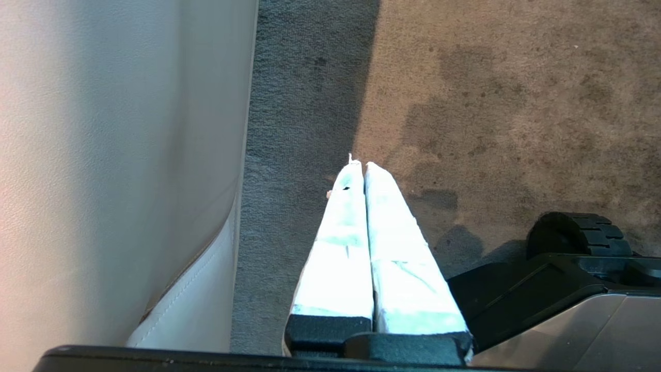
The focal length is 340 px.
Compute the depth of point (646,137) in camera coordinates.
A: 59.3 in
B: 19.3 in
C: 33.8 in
B: 19.3 in
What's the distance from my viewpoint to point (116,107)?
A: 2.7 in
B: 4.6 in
B: 4.6 in
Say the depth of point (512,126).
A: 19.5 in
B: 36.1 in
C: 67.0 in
A: 19.5 in
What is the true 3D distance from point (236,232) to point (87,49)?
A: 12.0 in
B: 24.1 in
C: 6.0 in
A: 12.0 in
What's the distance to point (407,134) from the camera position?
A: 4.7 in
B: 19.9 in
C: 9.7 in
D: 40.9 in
B: 19.9 in
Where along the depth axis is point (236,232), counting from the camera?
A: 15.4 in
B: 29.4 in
A: 15.4 in
